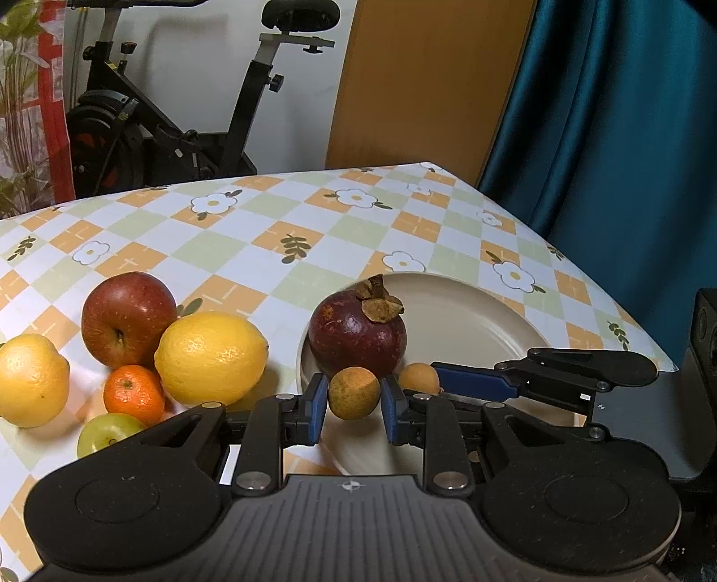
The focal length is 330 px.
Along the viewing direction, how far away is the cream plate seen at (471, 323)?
approximately 24.9 cm
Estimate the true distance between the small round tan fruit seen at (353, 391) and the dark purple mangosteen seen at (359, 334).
approximately 4.2 cm
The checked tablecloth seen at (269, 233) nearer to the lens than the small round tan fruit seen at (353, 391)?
no
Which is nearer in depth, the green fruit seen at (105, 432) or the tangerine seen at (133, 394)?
the green fruit
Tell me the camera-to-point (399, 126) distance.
approximately 53.3 cm
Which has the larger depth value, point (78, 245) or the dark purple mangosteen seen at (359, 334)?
point (78, 245)
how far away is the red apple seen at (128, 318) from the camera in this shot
approximately 14.6 cm
